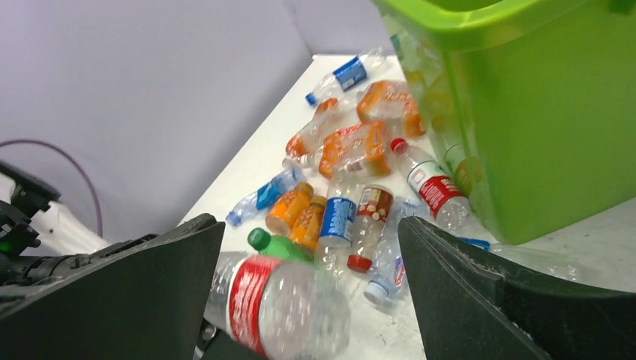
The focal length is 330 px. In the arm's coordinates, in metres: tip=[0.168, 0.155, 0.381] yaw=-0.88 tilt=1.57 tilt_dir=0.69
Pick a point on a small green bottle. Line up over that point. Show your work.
Small green bottle: pixel (277, 246)
Spot straight below the gripper: below the picture
Offset right in the picture ≈ -0.193 m
Offset up in the picture ≈ 0.160 m
Picture right, in the arm's axes = (cos(yaw), sin(yaw)) = (cos(-0.88), sin(-0.88)) = (0.637, -0.771)
Picture up, in the arm's axes = (-sin(yaw), cos(yaw)) = (0.771, 0.637)
Move = offset right × picture right + offset up × picture up = -0.193 × (0.637, -0.771) + 0.160 × (0.771, 0.637) = (0.000, 0.251) m
Target = tip + move = (0.168, 0.155) + (0.000, 0.251) = (0.168, 0.406) m
Length of the move = √(0.000² + 0.251²) = 0.251 m
Lined up before the move (within 0.02 m)? 0.251 ≥ 0.02, so no
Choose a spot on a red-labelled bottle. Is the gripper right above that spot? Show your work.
Red-labelled bottle: pixel (262, 304)
Spot straight below the gripper: below the picture
Offset right in the picture ≈ -0.073 m
Offset up in the picture ≈ -0.005 m, after correcting for the viewing angle (in raw pixels, the point is above the landing spot)
Picture right, in the arm's axes = (cos(yaw), sin(yaw)) = (cos(-0.88), sin(-0.88)) = (0.637, -0.771)
Picture up, in the arm's axes = (-sin(yaw), cos(yaw)) = (0.771, 0.637)
Move = offset right × picture right + offset up × picture up = -0.073 × (0.637, -0.771) + (-0.005) × (0.771, 0.637) = (-0.050, 0.053) m
Target = tip + move = (0.168, 0.155) + (-0.050, 0.053) = (0.118, 0.208) m
Length of the move = √((-0.050)² + 0.053²) = 0.073 m
Lined up (within 0.02 m)? 0.073 ≥ 0.02, so no
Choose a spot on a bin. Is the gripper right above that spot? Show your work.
Bin: pixel (548, 127)
Spot straight below the gripper: below the picture
Offset right in the picture ≈ 0.160 m
Offset up in the picture ≈ 0.140 m
Picture right, in the arm's axes = (cos(yaw), sin(yaw)) = (cos(-0.88), sin(-0.88)) = (0.637, -0.771)
Picture up, in the arm's axes = (-sin(yaw), cos(yaw)) = (0.771, 0.637)
Move = offset right × picture right + offset up × picture up = 0.160 × (0.637, -0.771) + 0.140 × (0.771, 0.637) = (0.210, -0.034) m
Target = tip + move = (0.168, 0.155) + (0.210, -0.034) = (0.378, 0.121) m
Length of the move = √(0.210² + (-0.034)²) = 0.213 m
Lined up (within 0.02 m)? 0.213 ≥ 0.02, so no
